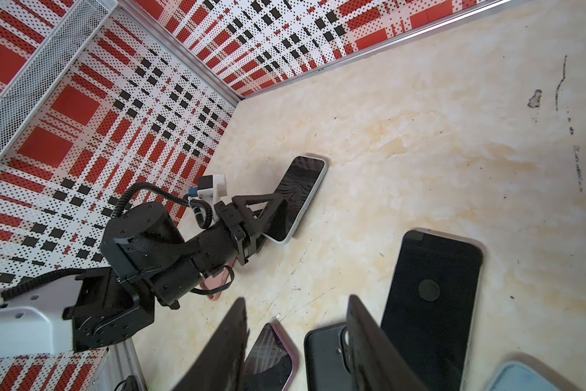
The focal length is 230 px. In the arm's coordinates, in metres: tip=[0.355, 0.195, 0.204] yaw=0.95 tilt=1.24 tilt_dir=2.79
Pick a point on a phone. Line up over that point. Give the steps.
Phone: at (305, 172)
Going straight down, the gripper lands at: (418, 347)
Error right in the image ≈ -0.104 m
Error up in the image ≈ 0.243 m
Image right, in the arm's axes = (cos(yaw), sin(yaw)) = (cos(0.95), sin(0.95)) = (0.582, 0.813)
Image up, in the arm's axes = (-sin(yaw), cos(yaw)) = (-0.813, 0.582)
Move = error right · image right + error up · image up = -0.104 · (0.582, 0.813) + 0.243 · (-0.813, 0.582) = (-0.258, 0.057) m
New position = tip + move = (0.355, 0.195) + (-0.258, 0.057) = (0.097, 0.252) m
Distance to move = √((-0.258)² + 0.057²) = 0.264 m
Lined up to begin with (within 0.02 m)? 0.264 ≥ 0.02, so no
